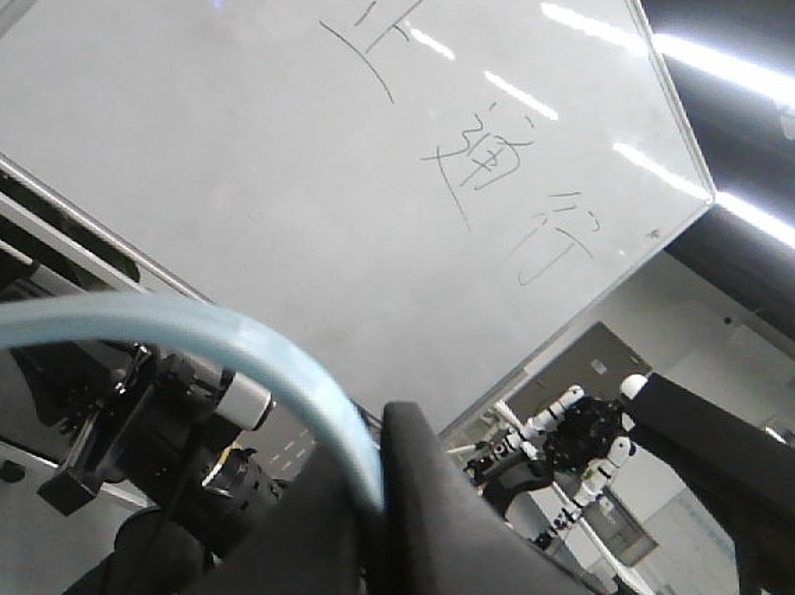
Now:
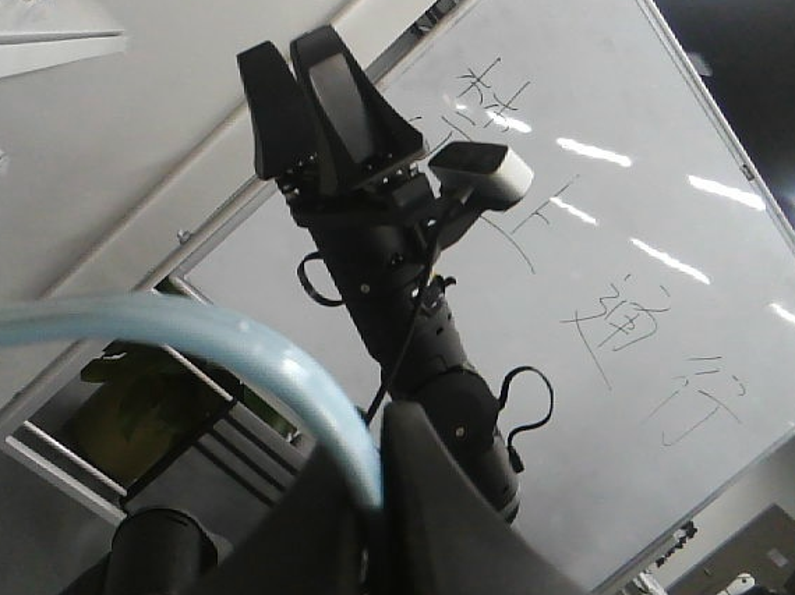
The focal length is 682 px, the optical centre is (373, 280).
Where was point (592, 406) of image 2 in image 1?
[451, 248]
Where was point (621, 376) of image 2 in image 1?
[481, 216]
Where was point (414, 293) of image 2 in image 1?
moved
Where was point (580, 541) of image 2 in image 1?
[436, 381]
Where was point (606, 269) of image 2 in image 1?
[470, 98]
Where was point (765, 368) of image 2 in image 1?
[619, 202]
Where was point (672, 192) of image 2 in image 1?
[545, 7]
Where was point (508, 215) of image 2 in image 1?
[361, 29]
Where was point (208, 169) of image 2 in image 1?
out of view
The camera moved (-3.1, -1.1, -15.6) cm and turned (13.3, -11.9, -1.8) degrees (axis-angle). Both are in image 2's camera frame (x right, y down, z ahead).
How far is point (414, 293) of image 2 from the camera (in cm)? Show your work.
Match in image 1: it moved, so can't triangulate
Depth ≈ 40.5 cm
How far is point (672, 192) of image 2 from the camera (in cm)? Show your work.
Match in image 1: (545, 7)
Lens distortion: small
Corrected for the turn = (545, 7) rotated by (-13.3, 11.9, 1.8) degrees = (696, 172)
Parallax in x = 696 - 672 = 24 px
Pixels from centre = 696 - 373 = 323 px
Depth = (focal length * move right - pixels from centre * move ahead) / parallax = (682 * (-3.1) - 323 * (-15.6)) / 24 = (-2114.2 - (-5038.8)) / 24 = 2924.6 / 24 = 121.9 cm
